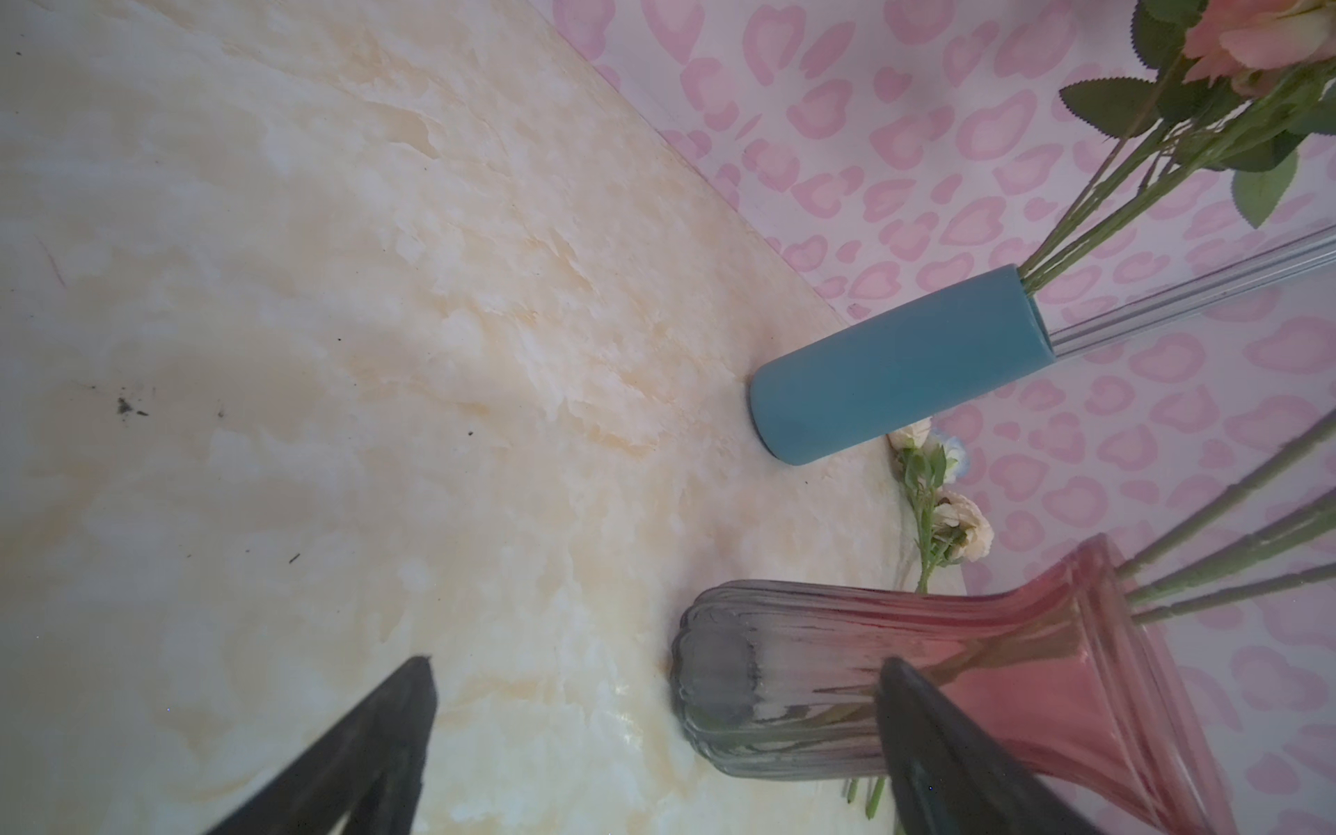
**Question:** Where would the smooth blue vase be in the camera's coordinate system (x right, y down, z forward)? Give x, y, z in centimetres.
**Answer:** (20.3, -4.2, 33.8)

**Question:** Estimate the camera-relative 3D coordinates of the broad leaf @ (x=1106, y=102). Units: centimetres. Axes: x right, y down, z forward.
**Answer:** (29.6, -19.0, 30.2)

